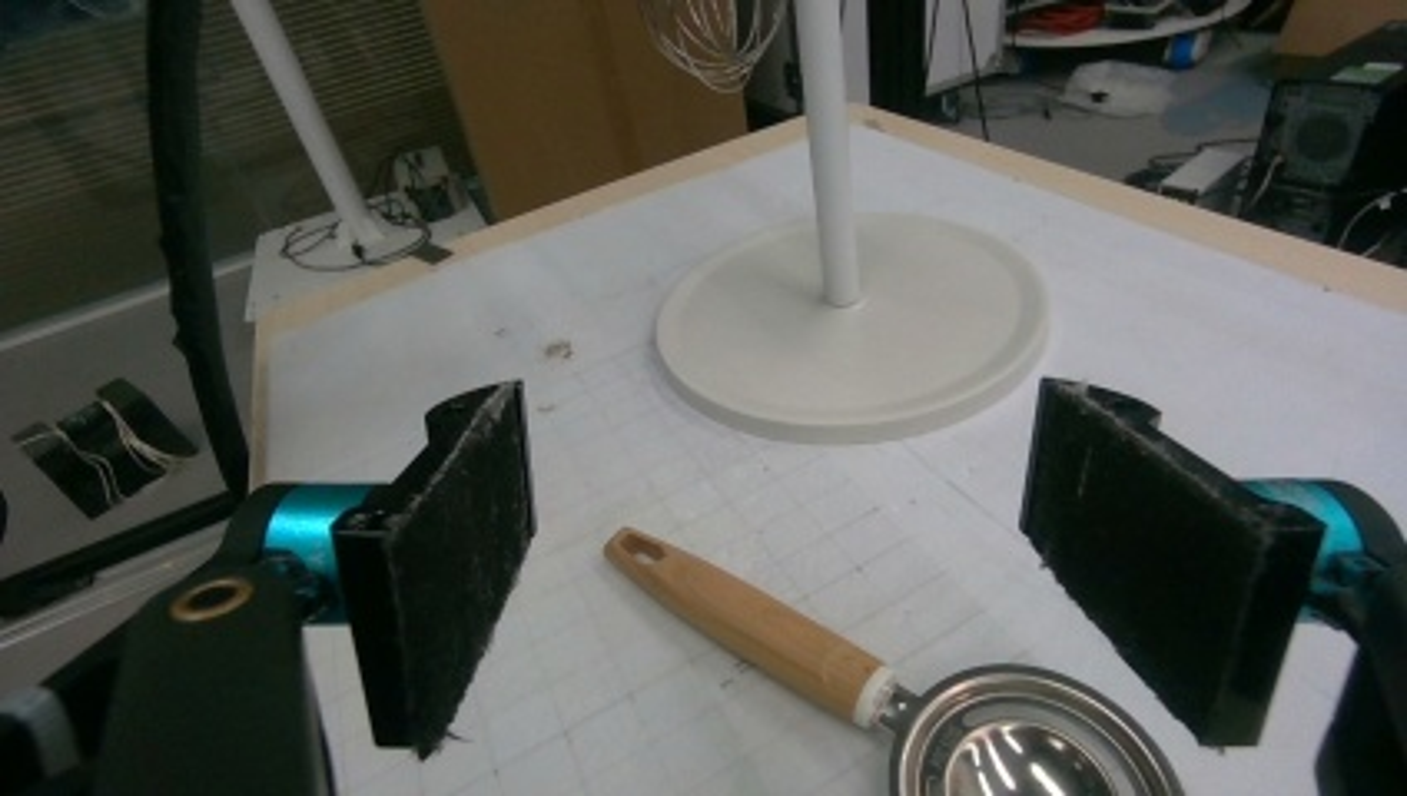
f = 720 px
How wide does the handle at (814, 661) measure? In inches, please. Close to 0.9in.
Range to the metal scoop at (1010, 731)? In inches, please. Its depth is about 8.0in.
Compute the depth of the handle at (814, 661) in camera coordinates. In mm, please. Looks like 220mm.
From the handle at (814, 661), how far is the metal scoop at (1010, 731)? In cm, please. Estimated: 5.7cm.
